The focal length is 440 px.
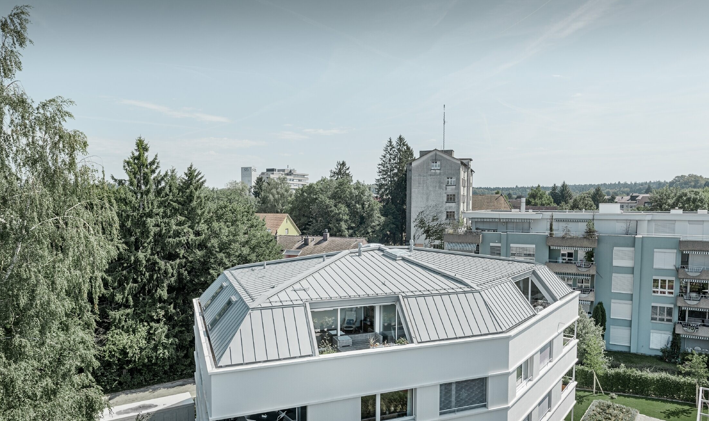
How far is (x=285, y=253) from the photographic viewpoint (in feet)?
179

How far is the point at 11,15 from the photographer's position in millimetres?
16233

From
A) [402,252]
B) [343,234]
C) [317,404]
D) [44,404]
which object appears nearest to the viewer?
[317,404]

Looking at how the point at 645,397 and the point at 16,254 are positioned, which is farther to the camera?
the point at 645,397

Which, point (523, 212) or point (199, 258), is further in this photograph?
point (523, 212)

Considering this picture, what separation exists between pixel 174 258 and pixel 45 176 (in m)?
16.4

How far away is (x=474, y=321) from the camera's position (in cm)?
1661

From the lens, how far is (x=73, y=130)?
57.4ft

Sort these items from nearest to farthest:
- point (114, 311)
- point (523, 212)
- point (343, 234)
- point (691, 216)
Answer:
point (114, 311) < point (691, 216) < point (523, 212) < point (343, 234)

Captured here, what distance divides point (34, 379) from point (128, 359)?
44.8ft

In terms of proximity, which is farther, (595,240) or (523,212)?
(523,212)

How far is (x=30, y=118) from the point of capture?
16.6 metres

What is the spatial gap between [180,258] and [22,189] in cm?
1658

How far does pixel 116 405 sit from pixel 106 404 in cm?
830

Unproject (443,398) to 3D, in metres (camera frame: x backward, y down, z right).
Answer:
(-15.91, 6.85, 3.23)

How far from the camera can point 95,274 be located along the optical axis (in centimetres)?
1767

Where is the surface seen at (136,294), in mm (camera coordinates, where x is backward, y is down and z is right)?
(-30925, 5933, -15394)

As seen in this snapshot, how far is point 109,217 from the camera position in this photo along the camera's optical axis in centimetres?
1903

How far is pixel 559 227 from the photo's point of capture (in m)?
41.2

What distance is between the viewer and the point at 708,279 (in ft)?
107

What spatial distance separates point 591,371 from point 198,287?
29.0m

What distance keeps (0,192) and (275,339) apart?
11.4 metres

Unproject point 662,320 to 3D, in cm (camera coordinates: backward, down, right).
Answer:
(-3456, 870, 2439)
